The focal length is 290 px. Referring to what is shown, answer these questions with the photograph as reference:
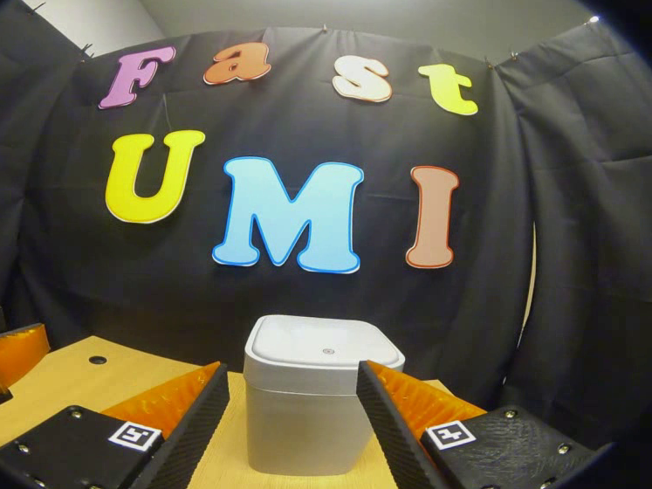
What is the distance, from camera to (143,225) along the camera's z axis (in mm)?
623

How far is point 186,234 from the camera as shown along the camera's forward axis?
63.6 centimetres

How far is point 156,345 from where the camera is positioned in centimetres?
66.0

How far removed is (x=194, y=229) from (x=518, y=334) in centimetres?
98.7

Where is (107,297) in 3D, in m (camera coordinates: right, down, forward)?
(-0.629, 0.175, 0.615)

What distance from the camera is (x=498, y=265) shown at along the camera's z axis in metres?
0.704

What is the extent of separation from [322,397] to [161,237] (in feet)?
1.942

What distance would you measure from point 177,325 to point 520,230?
1.028m

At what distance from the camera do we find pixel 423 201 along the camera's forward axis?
0.691 metres

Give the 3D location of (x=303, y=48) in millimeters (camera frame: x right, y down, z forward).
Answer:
(-51, -729, 698)

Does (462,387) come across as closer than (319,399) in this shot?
No

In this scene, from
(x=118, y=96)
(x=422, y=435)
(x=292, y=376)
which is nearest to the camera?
(x=422, y=435)

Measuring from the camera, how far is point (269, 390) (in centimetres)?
28.1

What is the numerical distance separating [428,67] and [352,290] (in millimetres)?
869

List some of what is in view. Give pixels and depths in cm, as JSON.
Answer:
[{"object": "white desktop bin", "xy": [316, 413], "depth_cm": 28.6}]

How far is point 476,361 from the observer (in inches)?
27.73

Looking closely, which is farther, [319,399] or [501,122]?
[501,122]

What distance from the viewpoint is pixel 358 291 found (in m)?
0.683
